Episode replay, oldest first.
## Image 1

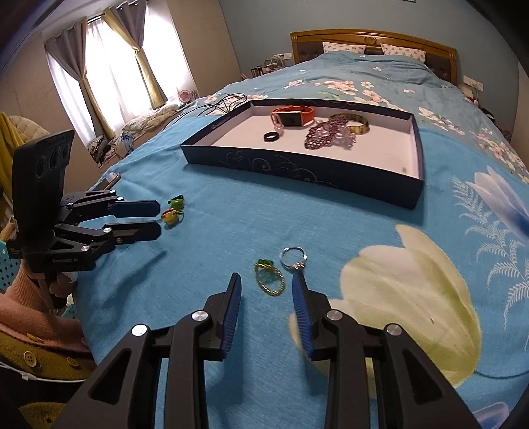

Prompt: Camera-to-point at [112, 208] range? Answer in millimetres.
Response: ~171 mm

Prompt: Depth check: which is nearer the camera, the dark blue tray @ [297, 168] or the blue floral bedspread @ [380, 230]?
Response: The blue floral bedspread

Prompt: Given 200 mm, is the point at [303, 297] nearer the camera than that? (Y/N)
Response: Y

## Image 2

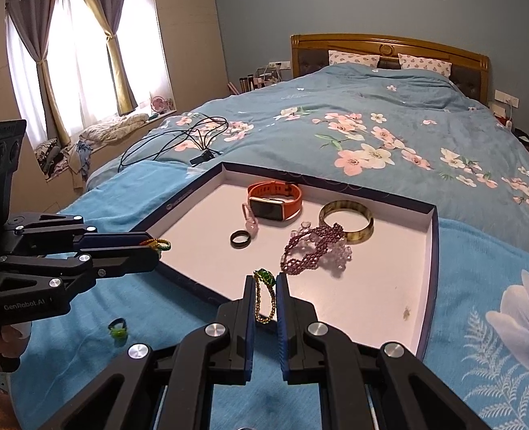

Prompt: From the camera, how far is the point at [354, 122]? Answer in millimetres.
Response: ~692 mm

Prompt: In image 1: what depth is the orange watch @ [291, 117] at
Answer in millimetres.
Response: ~271 mm

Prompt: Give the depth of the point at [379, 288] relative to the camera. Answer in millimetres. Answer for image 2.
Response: ~195 mm

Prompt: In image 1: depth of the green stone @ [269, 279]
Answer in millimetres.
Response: ~135 mm

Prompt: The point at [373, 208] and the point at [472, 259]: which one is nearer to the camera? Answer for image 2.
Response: The point at [472, 259]

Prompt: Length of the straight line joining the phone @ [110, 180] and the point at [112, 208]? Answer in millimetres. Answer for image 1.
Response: ~244 mm

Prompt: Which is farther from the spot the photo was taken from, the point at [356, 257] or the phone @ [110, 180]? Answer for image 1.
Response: The phone @ [110, 180]

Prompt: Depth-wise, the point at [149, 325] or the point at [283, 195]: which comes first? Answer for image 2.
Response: The point at [149, 325]

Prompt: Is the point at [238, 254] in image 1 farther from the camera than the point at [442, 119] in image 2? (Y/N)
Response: N

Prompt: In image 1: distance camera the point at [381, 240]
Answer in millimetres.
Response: ~133 mm

